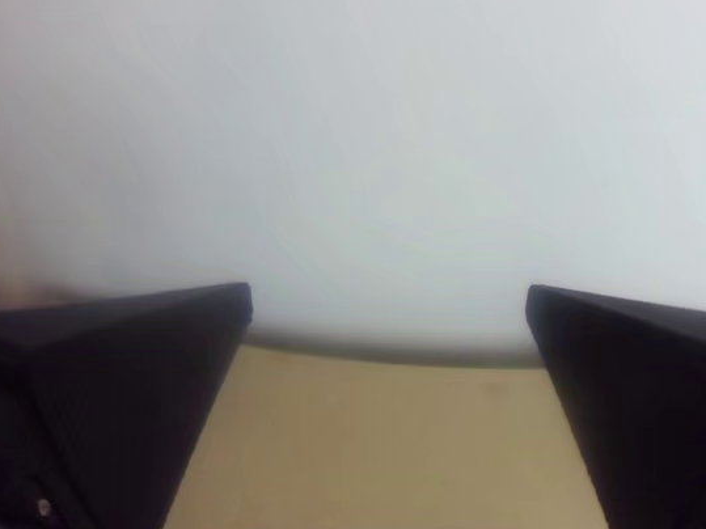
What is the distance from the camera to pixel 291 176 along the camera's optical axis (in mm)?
645

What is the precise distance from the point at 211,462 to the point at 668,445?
0.525 m

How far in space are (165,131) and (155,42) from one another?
0.149 meters

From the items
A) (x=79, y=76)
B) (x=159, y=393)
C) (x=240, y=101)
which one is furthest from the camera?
(x=79, y=76)

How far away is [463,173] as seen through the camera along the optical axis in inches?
22.36

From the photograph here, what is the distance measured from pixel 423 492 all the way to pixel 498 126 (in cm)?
43.9

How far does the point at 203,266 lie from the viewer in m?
0.788

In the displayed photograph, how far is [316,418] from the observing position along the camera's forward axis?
0.540m

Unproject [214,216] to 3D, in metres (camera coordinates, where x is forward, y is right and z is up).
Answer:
(0.726, -0.232, 0.074)

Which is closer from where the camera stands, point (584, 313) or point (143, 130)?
point (584, 313)

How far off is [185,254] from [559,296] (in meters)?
0.783

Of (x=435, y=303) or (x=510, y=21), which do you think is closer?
(x=510, y=21)

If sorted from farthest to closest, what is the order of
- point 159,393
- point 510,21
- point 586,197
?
point 586,197 → point 510,21 → point 159,393

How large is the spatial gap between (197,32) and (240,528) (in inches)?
25.64

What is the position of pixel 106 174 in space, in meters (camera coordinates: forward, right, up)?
(0.770, -0.482, 0.152)

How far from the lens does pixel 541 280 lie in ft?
2.004

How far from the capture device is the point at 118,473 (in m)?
0.062

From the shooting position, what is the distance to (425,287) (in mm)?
670

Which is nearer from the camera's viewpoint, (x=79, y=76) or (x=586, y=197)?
(x=586, y=197)

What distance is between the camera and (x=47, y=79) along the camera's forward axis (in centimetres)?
72.2

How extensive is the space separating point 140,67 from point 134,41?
0.048 m

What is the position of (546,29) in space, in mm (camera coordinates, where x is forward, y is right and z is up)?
(447, 231, 274)

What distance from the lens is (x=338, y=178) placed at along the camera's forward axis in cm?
62.4
